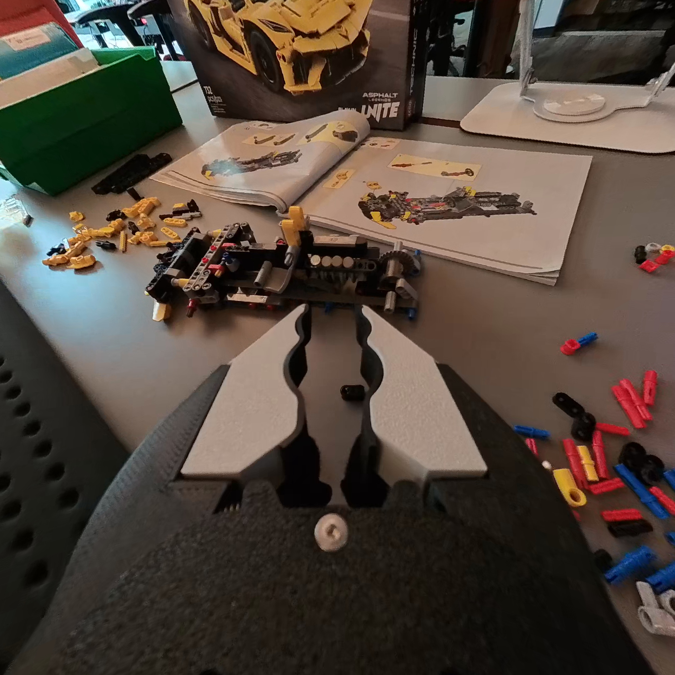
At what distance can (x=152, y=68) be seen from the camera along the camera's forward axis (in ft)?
1.51

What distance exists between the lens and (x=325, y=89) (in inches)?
15.67

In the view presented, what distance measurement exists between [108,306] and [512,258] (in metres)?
0.36

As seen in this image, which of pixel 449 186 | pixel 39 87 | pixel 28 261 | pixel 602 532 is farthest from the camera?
pixel 39 87

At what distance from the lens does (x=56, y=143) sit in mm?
406

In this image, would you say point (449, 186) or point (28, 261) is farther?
point (28, 261)

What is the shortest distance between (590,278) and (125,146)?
0.67 m

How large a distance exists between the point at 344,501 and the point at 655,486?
150 millimetres

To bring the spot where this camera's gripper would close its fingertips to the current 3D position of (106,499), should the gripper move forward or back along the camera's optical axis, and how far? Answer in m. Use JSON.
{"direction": "back", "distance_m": 0.094}

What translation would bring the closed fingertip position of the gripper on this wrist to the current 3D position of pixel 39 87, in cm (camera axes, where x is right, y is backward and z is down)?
(-51.8, -34.1, -42.1)

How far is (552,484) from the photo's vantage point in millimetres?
60

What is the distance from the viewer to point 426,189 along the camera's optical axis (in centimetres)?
30.0

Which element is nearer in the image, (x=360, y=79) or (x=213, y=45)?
(x=360, y=79)

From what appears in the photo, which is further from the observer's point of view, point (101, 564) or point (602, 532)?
point (602, 532)

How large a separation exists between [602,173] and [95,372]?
0.49m

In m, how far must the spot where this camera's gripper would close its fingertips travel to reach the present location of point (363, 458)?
0.09

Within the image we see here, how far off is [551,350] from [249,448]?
198mm

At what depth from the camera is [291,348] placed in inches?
3.98

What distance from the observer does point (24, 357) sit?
221mm

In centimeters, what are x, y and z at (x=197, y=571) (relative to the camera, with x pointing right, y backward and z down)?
(-2.2, -4.5, 3.7)

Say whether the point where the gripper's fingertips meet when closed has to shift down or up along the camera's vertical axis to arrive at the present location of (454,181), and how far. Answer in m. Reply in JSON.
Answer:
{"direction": "up", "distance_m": 0.151}

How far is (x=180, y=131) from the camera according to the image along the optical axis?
1.704ft

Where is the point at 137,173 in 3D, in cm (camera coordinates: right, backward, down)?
(-29.7, -42.1, -24.5)

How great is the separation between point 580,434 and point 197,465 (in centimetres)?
18.4

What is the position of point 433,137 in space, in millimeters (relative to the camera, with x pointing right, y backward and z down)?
(125, -368, -259)

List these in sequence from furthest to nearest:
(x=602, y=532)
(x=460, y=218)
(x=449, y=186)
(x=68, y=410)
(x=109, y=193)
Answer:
(x=109, y=193), (x=449, y=186), (x=460, y=218), (x=68, y=410), (x=602, y=532)

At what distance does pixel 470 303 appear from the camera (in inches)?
8.39
